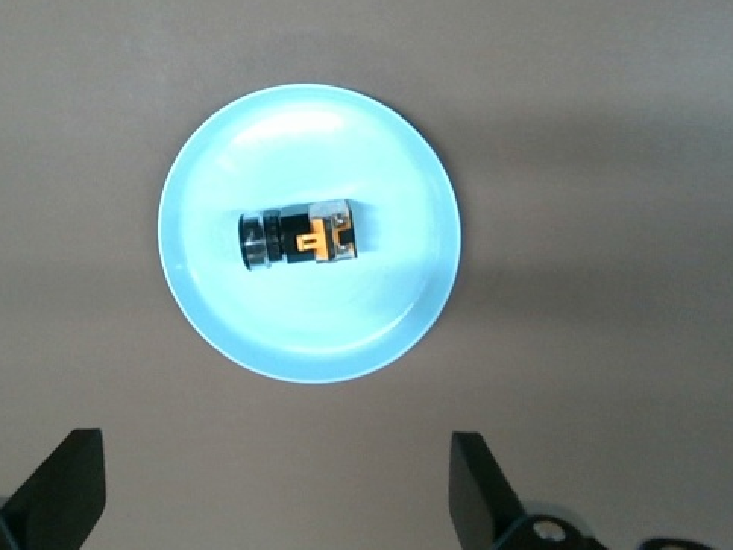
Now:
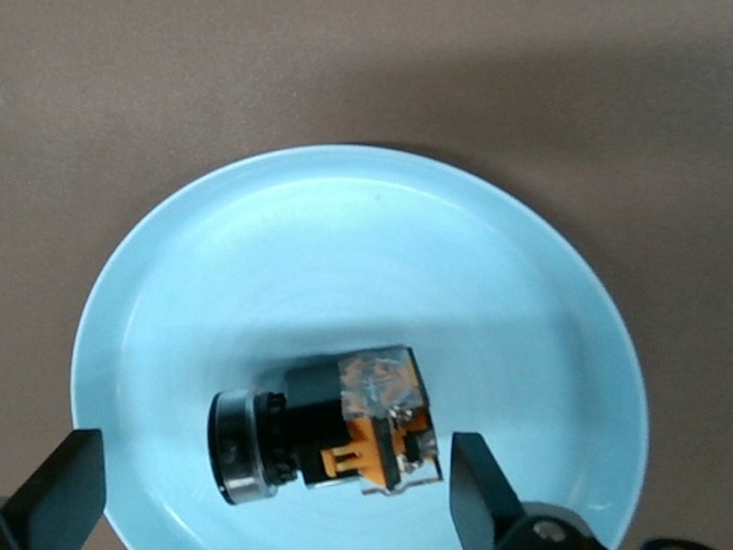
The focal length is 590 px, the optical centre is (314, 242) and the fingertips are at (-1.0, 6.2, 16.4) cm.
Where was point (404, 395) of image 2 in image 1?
[340, 211]
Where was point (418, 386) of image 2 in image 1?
[348, 211]
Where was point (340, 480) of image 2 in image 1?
[305, 257]
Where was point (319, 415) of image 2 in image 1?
[296, 220]
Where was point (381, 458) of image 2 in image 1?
[326, 241]
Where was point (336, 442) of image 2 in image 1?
[304, 232]
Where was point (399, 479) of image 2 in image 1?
[335, 255]
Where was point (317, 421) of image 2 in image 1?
[295, 222]
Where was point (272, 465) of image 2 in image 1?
[271, 245]
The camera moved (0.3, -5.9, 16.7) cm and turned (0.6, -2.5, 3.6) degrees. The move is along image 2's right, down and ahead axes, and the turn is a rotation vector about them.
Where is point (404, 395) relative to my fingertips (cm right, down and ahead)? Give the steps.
Same point in image 1: (340, 211)
Lens distortion: small
Without the rotation = (340, 211) rotated by (-0.6, 2.5, -3.6) degrees = (364, 215)
Shift in y = 215 - 395 = -180 px
Pixels from centre = 215 - 242 = -27 px
Depth = (focal length × move down - pixels from centre × move ahead) / shift = (590 × (-5.9) - (-27) × 16.7) / (-180) = (-3481 - (-450.9)) / (-180) = -3030.1 / (-180) = 16.8 cm
Right of the camera = (x - centre x) × depth / focal length = (404 - 314) × 16.8 / 590 = 2.6 cm
Down from the camera = (y - centre y) × depth / focal length = (395 - 242) × 16.8 / 590 = 4.4 cm
From the fingertips = (right, down, depth) - fingertips = (2.6, 4.4, 16.8) - (-1.0, 6.2, 16.4) = (3.6, -1.8, 0.4) cm
If I closed now, would that point be between the fingertips? maybe
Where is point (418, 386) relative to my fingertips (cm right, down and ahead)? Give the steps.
Same point in image 1: (348, 211)
Lens distortion: small
Without the rotation = (348, 211) rotated by (-0.6, 2.5, -3.6) degrees = (372, 214)
Shift in y = 214 - 386 = -172 px
Pixels from centre = 214 - 242 = -28 px
Depth = (focal length × move down - pixels from centre × move ahead) / shift = (590 × (-5.9) - (-28) × 16.7) / (-172) = (-3481 - (-467.6)) / (-172) = -3013.4 / (-172) = 17.5 cm
Right of the camera = (x - centre x) × depth / focal length = (418 - 314) × 17.5 / 590 = 3.1 cm
Down from the camera = (y - centre y) × depth / focal length = (386 - 242) × 17.5 / 590 = 4.3 cm
From the fingertips = (right, down, depth) - fingertips = (3.1, 4.3, 17.5) - (-1.0, 6.2, 16.4) = (4.1, -1.9, 1.1) cm
If I closed now, would that point be between the fingertips? maybe
